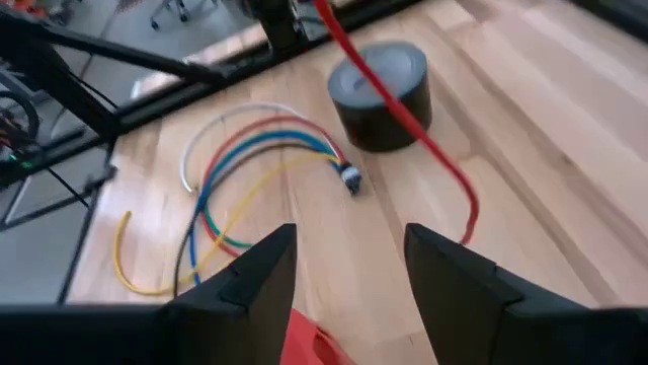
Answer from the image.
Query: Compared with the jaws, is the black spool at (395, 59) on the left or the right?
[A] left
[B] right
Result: B
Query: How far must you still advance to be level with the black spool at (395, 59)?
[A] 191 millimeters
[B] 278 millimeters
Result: B
